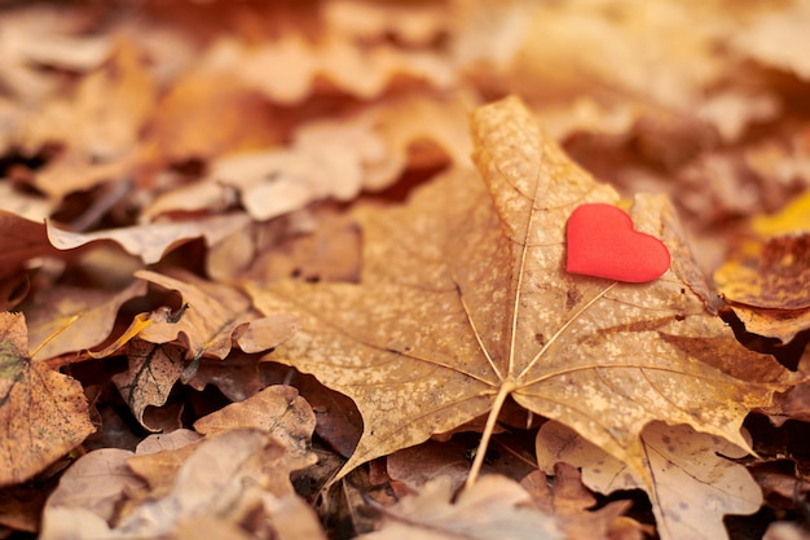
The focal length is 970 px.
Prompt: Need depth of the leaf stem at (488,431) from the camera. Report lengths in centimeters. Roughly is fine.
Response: 25 centimeters

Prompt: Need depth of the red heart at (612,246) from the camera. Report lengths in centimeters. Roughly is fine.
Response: 27 centimeters

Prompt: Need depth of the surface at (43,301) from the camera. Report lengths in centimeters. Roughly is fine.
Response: 31 centimeters

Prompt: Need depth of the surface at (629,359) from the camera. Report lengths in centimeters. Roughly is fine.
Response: 26 centimeters

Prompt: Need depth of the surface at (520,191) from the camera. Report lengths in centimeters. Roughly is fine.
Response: 29 centimeters

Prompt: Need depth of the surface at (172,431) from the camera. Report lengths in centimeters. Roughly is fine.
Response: 27 centimeters

